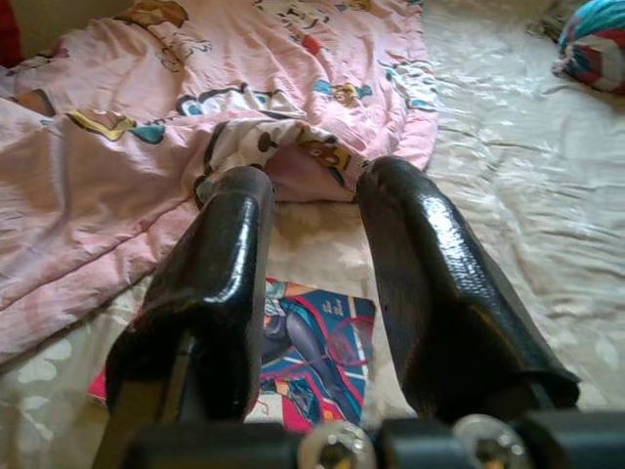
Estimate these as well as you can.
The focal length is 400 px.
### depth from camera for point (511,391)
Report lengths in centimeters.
It's 6.7 cm away.

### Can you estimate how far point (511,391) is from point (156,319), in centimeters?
That's roughly 6.2 cm.

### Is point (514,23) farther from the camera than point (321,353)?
Yes.

